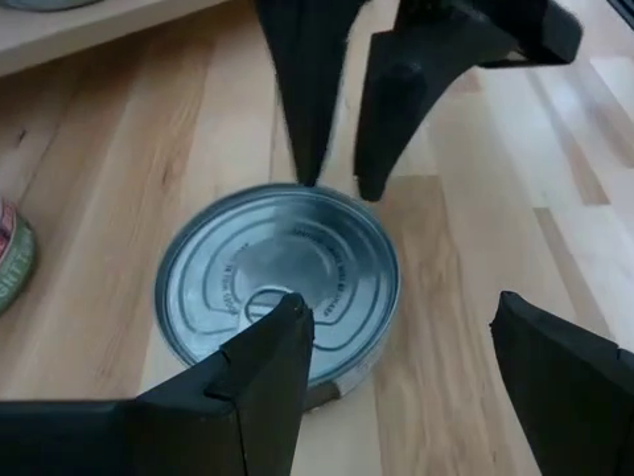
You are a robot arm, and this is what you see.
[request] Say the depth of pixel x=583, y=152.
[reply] Close to 23.1 cm.
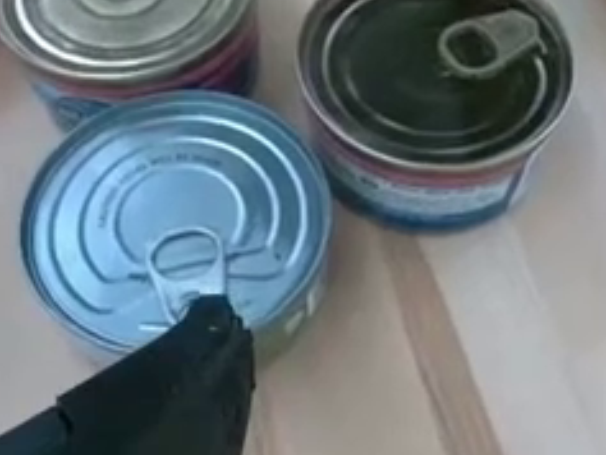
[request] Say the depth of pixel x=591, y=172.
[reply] Close to 27.9 cm.
